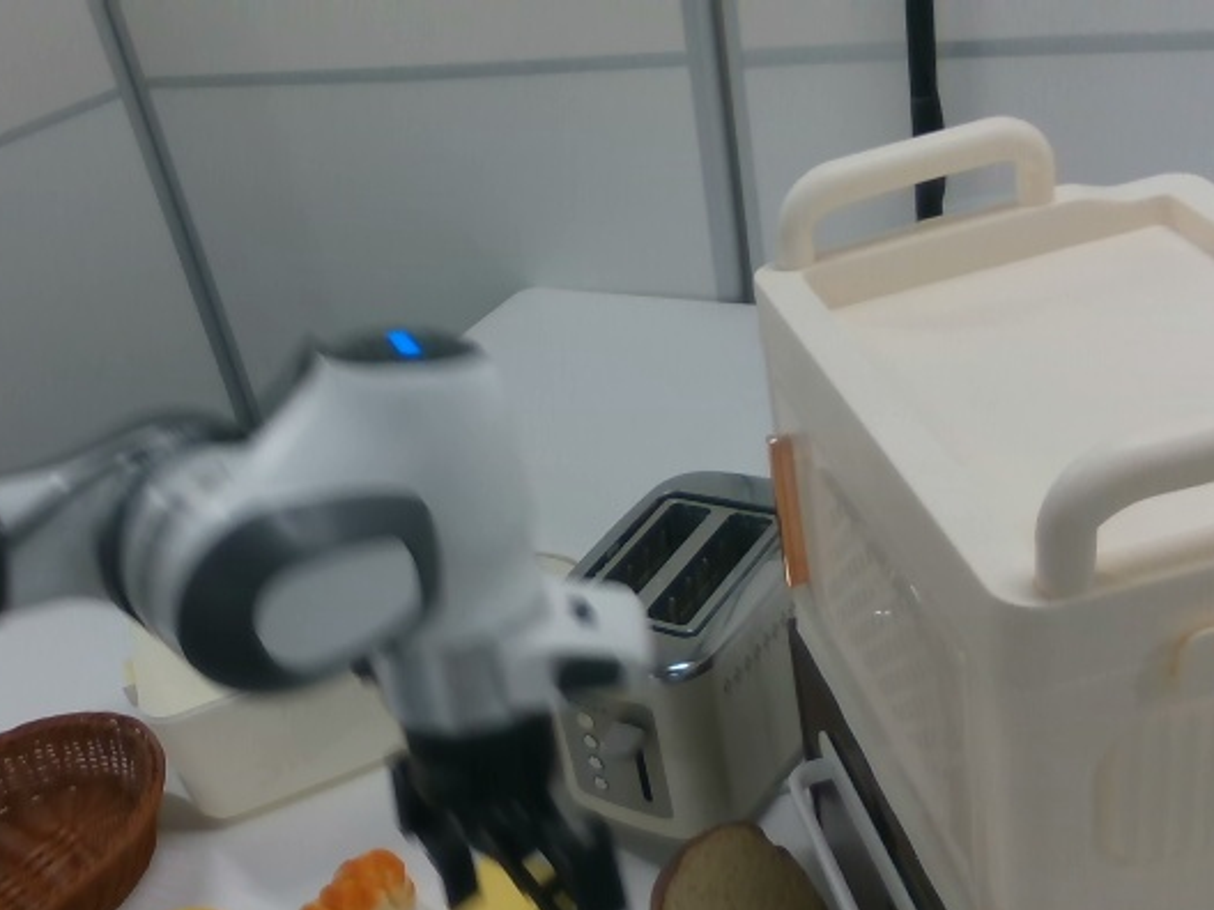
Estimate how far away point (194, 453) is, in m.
0.582
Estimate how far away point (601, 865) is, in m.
0.667
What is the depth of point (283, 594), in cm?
53.8
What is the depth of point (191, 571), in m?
0.533
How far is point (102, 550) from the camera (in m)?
0.596
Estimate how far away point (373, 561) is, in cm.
55.3
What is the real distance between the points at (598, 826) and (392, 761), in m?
0.130
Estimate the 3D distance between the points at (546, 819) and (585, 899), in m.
0.043
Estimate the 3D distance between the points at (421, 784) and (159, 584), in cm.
18.9
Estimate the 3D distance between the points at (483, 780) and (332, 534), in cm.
17.1
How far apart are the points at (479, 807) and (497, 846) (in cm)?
3.4
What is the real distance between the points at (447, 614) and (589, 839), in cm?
13.7
